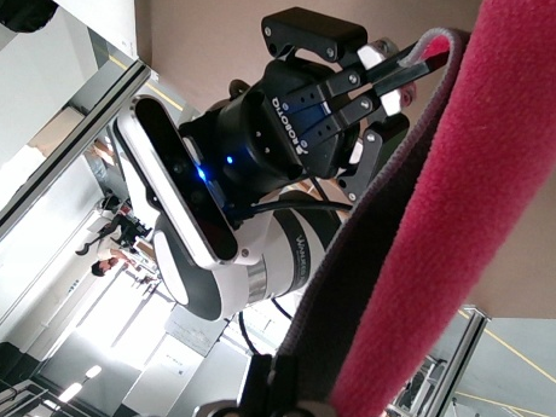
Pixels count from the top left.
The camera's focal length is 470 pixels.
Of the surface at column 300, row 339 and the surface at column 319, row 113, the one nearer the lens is the surface at column 300, row 339.
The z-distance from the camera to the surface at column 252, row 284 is 41.0 cm.
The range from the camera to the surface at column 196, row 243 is 32.7 cm.
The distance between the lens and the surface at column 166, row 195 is 32.0 cm.
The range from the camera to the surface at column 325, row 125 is 33.0 cm.
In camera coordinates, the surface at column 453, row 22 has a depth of 57.5 cm.
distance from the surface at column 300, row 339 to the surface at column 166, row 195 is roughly 18.2 cm
